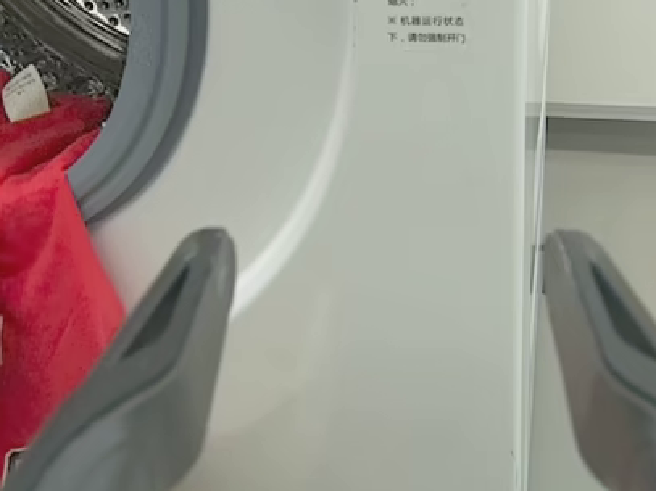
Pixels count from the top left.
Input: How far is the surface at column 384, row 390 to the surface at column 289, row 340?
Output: Around 55 millimetres.
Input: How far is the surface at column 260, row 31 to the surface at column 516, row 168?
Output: Around 115 millimetres.
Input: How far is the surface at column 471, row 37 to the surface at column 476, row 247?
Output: Around 93 millimetres.
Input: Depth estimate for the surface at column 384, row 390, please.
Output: It's 400 millimetres away.
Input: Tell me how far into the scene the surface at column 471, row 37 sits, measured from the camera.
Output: Estimated at 280 millimetres.
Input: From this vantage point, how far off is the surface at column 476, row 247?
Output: I'd estimate 335 millimetres.
